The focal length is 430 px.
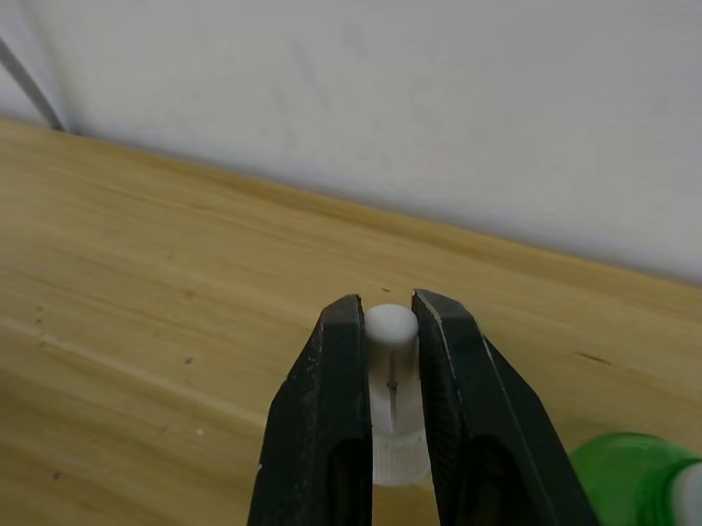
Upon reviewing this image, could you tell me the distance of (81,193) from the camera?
0.188m

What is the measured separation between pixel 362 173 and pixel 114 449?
0.127 meters

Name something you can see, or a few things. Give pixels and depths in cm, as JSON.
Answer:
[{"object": "small white cap", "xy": [393, 382], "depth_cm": 9.4}]

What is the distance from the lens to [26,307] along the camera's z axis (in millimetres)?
153

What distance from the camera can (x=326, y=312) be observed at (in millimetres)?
86

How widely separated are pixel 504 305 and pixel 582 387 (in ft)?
0.123

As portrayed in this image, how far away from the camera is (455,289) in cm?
16.4

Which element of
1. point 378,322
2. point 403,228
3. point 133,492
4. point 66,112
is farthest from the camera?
point 66,112

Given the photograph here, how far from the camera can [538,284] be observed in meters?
0.166

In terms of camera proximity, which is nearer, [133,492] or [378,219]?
[133,492]

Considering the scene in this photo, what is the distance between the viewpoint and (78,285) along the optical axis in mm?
159

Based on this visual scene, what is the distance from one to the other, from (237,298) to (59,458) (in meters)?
0.071

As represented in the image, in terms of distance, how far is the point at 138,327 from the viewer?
0.493 feet

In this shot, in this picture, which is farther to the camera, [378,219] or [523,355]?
[378,219]

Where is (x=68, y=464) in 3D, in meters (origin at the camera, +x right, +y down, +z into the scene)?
(-0.082, 0.059, 0.124)

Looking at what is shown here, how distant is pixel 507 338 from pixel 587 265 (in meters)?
0.044

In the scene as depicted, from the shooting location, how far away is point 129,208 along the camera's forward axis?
0.183 m

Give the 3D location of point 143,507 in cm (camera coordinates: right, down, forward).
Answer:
(-5.8, 6.8, 11.9)
